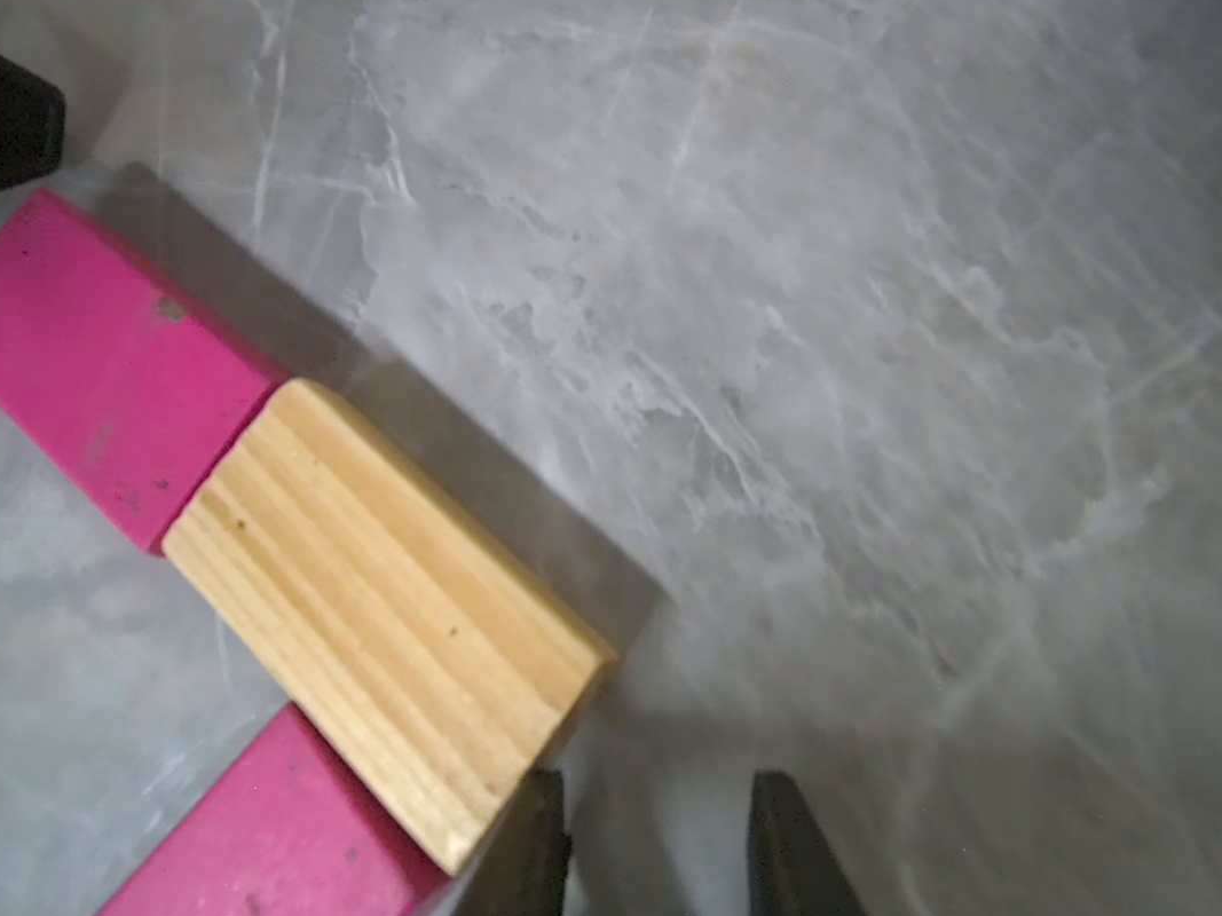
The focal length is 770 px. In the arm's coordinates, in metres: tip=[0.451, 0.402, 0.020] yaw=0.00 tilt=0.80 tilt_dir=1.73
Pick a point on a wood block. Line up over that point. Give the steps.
Wood block: pixel (415, 640)
Spot straight below the gripper: (667, 809)
Gap right in the picture ≈ -0.030 m
Gap up in the picture ≈ 0.019 m
Picture right, in the arm's axes = (cos(yaw), sin(yaw)) = (cos(0.00), sin(0.00)) = (1.000, 0.000)
Picture up, in the arm's axes = (-sin(yaw), cos(yaw)) = (0.000, 1.000)
Move = gap right × picture right + gap up × picture up = -0.030 × (1.000, 0.000) + 0.019 × (0.000, 1.000) = (-0.030, 0.019) m
Target = tip + move = (0.451, 0.402) + (-0.030, 0.019) = (0.421, 0.421) m
Distance to move = √((-0.030)² + 0.019²) = 0.036 m
Already lined up (within 0.02 m)? 0.036 ≥ 0.02, so no
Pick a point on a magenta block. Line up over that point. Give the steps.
Magenta block: pixel (124, 377)
Spot straight below the gripper: (667, 809)
Gap right in the picture ≈ -0.080 m
Gap up in the picture ≈ 0.054 m
Picture right, in the arm's axes = (cos(yaw), sin(yaw)) = (cos(0.00), sin(0.00)) = (1.000, 0.000)
Picture up, in the arm's axes = (-sin(yaw), cos(yaw)) = (0.000, 1.000)
Move = gap right × picture right + gap up × picture up = -0.080 × (1.000, 0.000) + 0.054 × (0.000, 1.000) = (-0.080, 0.054) m
Target = tip + move = (0.451, 0.402) + (-0.080, 0.054) = (0.371, 0.456) m
Distance to move = √((-0.080)² + 0.054²) = 0.097 m
Already lined up (within 0.02 m)? 0.097 ≥ 0.02, so no
